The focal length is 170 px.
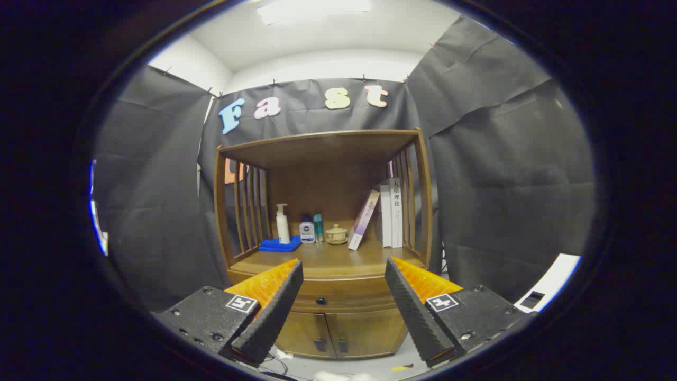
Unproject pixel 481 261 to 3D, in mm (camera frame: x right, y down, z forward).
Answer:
(761, 403, 664)

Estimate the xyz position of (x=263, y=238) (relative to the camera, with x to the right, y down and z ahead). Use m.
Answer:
(-0.327, 0.194, 0.640)

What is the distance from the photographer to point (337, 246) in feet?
2.13

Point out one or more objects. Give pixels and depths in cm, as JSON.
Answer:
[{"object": "white pump bottle", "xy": [281, 224], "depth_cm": 65.7}, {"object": "small dark knob", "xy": [320, 301], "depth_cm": 36.2}]

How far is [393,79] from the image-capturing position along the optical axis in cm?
127.3

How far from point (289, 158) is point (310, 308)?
0.55 metres

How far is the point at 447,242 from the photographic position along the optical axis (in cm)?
97.0

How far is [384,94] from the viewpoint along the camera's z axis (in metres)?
1.25

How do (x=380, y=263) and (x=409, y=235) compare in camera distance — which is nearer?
(x=380, y=263)

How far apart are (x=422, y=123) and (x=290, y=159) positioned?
115.0 centimetres

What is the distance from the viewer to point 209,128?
40.70 inches

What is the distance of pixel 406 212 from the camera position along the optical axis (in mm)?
531

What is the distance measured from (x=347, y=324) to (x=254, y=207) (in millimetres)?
559

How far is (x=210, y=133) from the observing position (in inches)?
40.73

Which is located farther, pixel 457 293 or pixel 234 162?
pixel 234 162

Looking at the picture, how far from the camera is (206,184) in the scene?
1.02 metres

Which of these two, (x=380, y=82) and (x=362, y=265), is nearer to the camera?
(x=362, y=265)

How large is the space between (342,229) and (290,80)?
5.072 feet
